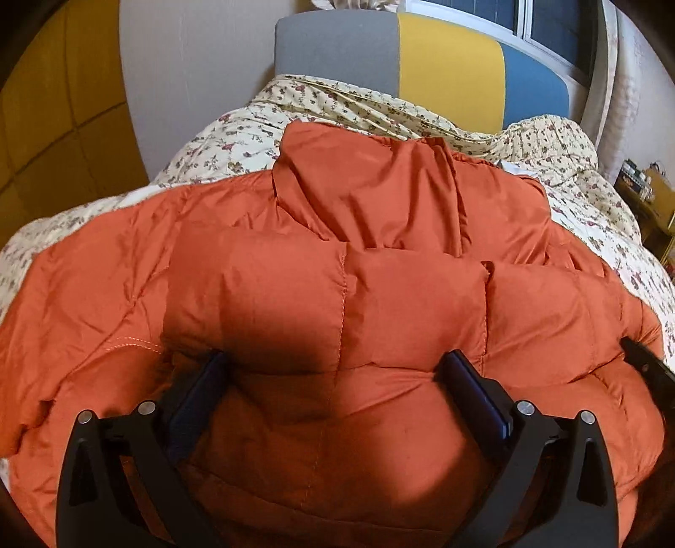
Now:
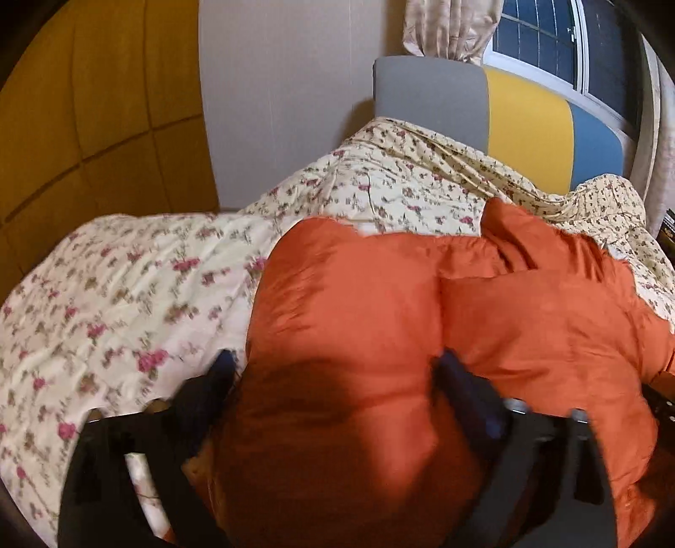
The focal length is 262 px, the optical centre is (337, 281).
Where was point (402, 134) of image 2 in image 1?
[301, 88]
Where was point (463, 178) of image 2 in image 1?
[370, 124]
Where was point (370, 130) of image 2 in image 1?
[269, 89]
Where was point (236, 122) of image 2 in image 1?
[157, 104]
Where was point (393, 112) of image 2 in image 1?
[294, 68]
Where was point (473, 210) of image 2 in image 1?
hidden
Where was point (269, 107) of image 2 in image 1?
[186, 84]
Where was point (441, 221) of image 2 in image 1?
hidden
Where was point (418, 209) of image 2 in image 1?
hidden
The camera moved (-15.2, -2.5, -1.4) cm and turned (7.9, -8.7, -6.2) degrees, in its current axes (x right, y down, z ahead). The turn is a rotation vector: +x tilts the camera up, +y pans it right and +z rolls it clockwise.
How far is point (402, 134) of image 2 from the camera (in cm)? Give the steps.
Same point in image 1: (301, 88)
Lens distortion: too large to triangulate
Depth: about 70.7 cm
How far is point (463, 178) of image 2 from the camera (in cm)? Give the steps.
Same point in image 1: (370, 124)
Lens distortion: too large to triangulate
Depth: about 71.8 cm
